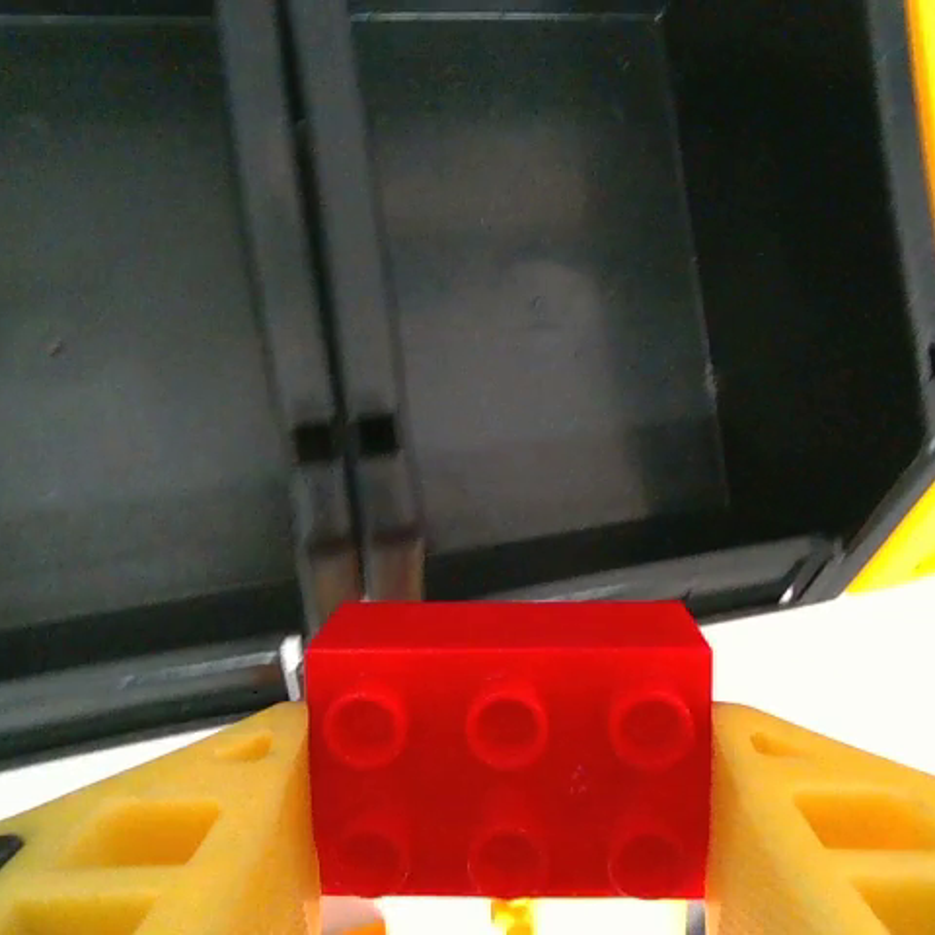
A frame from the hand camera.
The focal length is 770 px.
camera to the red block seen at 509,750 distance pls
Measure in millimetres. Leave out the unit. 82
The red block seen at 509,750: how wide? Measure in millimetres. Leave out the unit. 43
